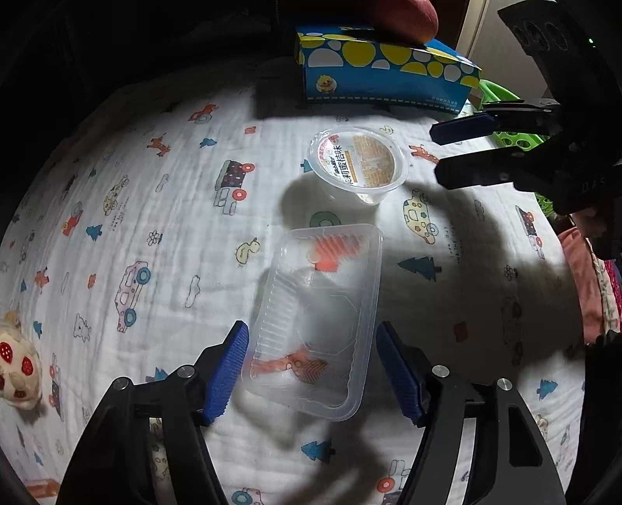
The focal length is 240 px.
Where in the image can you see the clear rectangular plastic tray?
[317, 322]

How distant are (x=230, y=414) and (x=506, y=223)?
0.863ft

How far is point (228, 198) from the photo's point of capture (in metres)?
0.170

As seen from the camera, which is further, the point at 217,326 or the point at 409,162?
the point at 409,162

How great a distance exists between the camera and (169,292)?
0.139 m

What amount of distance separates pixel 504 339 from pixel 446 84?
11.08 inches

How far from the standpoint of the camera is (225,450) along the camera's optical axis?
10.0 cm

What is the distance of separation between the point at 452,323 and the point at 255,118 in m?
0.260

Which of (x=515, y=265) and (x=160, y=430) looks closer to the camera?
(x=160, y=430)

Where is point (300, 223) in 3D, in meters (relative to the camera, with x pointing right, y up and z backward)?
(-0.006, 0.027, -0.161)

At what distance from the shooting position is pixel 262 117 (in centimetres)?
21.7

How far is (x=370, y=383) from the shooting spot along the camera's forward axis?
0.394 ft

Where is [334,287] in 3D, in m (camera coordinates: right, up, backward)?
(0.015, -0.014, -0.143)

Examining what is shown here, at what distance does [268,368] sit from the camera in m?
0.123

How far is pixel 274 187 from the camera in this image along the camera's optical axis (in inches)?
6.88

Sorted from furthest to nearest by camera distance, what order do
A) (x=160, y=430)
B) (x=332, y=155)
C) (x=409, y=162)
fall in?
(x=409, y=162), (x=332, y=155), (x=160, y=430)

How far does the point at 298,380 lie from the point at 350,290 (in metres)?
0.061

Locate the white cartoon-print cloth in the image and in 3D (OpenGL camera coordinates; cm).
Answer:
(163, 217), at (-11.7, 3.7, -16.3)

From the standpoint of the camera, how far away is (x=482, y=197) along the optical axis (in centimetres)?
17.6
